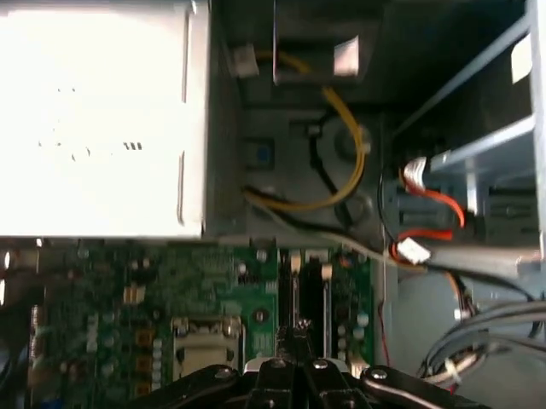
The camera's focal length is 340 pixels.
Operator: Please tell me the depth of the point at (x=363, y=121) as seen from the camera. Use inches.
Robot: About 10.3 inches
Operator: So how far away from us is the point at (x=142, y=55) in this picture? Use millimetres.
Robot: About 112 millimetres
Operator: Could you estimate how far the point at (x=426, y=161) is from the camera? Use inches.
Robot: About 7.4 inches
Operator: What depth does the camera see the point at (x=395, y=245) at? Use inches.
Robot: About 8.7 inches
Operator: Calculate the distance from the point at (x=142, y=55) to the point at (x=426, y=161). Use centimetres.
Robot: About 15.2 centimetres
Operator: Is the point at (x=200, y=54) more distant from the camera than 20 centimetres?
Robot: No
